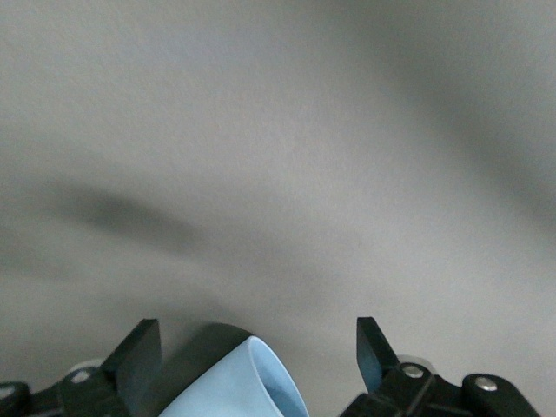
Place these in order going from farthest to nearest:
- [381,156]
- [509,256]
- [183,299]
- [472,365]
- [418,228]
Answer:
[472,365] → [509,256] → [418,228] → [381,156] → [183,299]

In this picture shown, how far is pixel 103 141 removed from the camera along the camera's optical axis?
7.16 inches

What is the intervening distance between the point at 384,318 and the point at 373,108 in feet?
0.624

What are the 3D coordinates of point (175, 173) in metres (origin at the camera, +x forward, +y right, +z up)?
(0.202, -0.063, 0.023)

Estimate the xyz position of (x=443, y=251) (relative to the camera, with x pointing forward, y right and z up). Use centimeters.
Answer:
(31.2, 15.2, -3.7)

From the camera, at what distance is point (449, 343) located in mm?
363

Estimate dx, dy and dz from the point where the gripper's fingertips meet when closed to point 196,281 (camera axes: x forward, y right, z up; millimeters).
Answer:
(65, -47, 15)

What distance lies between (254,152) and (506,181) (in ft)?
0.817

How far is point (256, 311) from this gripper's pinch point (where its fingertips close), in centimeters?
9.3

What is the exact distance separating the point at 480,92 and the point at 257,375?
26.9cm

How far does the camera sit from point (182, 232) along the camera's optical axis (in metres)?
0.215

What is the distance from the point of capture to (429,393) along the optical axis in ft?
0.317

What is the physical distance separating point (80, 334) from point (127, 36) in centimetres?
17.9

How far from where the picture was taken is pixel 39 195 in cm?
17.9

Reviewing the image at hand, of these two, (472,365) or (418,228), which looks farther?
(472,365)

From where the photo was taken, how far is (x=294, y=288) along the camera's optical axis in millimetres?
262

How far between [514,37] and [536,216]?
186 millimetres

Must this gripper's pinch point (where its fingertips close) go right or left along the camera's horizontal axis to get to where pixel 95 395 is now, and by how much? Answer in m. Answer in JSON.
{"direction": "left", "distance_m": 0.042}

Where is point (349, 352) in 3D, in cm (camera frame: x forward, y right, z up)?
(30.9, 6.3, -12.9)

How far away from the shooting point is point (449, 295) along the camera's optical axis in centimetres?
33.7

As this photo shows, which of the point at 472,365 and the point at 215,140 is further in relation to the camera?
the point at 472,365

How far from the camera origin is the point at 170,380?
0.247m

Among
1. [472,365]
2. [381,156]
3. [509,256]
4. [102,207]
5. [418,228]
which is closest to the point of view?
[102,207]

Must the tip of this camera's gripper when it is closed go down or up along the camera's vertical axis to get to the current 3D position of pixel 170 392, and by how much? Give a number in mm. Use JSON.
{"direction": "down", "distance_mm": 73}

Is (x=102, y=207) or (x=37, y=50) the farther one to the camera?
(x=102, y=207)

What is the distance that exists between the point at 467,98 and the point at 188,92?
8.50 inches

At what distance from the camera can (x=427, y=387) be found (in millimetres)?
98
